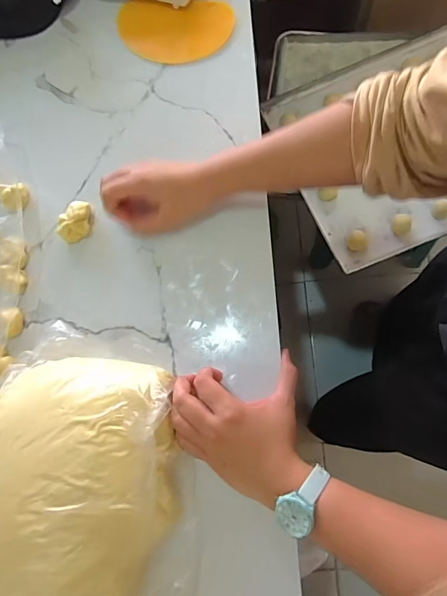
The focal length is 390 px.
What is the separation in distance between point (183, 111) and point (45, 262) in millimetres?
244

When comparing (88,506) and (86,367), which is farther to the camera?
(86,367)

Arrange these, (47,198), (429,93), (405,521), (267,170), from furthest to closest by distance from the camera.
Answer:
(47,198), (267,170), (405,521), (429,93)

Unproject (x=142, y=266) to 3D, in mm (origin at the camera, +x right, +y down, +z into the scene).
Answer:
(-88, -37, 439)

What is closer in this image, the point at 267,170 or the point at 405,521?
the point at 405,521

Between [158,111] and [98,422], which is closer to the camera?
[98,422]

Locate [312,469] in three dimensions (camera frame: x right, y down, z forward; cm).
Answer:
(7.8, 14.6, 33.9)

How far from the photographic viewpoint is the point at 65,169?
477mm

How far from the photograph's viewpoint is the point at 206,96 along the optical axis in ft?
1.55

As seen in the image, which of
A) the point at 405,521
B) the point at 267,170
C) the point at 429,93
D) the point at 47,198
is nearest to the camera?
the point at 429,93

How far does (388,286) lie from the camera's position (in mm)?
1203

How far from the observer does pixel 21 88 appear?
0.51 meters

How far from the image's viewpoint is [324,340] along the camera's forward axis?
1177 millimetres

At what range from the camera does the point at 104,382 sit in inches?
14.43

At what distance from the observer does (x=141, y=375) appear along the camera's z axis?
37.6 centimetres

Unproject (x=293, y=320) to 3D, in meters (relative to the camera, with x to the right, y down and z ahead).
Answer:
(0.220, 0.065, 1.199)

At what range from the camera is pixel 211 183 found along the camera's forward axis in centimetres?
39.4

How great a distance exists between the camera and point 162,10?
499mm

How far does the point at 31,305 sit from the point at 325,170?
345mm

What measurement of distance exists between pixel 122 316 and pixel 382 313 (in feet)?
3.13

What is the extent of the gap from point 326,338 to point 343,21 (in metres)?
0.99

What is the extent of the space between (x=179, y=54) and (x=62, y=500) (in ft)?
1.66

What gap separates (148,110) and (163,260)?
0.649 feet
